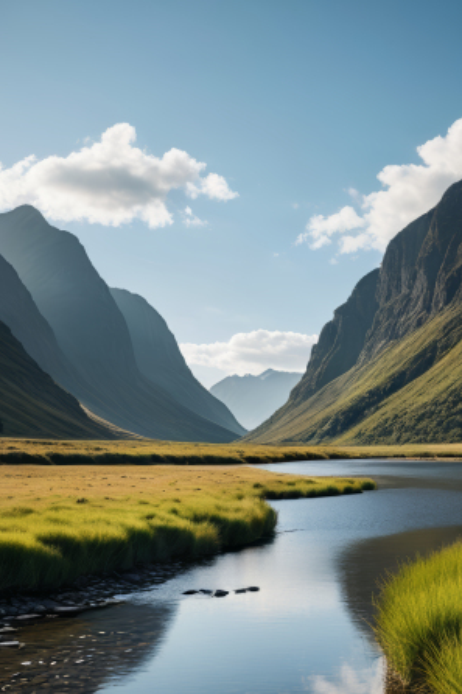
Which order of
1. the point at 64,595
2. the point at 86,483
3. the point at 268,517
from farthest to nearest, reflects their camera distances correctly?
1. the point at 86,483
2. the point at 268,517
3. the point at 64,595

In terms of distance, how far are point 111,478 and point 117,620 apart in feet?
149

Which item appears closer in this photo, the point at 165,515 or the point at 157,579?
the point at 157,579

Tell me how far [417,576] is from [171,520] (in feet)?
57.6

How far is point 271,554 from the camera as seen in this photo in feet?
102

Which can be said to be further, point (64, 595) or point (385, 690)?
point (64, 595)

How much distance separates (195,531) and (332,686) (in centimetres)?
1970

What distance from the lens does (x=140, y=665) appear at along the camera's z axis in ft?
45.5

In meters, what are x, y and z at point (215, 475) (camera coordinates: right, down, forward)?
(-1.65, 15.81, 75.34)

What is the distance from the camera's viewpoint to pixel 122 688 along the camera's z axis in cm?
1236

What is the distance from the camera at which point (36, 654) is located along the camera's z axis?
14.6 meters

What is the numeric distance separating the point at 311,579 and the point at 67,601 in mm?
9123

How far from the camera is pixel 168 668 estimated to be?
1356cm

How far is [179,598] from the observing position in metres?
21.3

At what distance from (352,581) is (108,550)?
31.3 feet

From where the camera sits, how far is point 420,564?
17.5 metres

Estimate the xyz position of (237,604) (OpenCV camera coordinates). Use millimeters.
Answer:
(237, 8397, 20045)

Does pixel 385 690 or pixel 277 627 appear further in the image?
pixel 277 627

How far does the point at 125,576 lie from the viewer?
80.6ft

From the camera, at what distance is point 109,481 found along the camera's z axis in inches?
2249

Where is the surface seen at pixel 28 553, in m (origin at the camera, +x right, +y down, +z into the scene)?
(-6.55, 6.93, 21.33)

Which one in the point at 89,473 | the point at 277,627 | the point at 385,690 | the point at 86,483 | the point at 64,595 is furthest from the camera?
the point at 89,473

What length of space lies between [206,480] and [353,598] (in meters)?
44.7
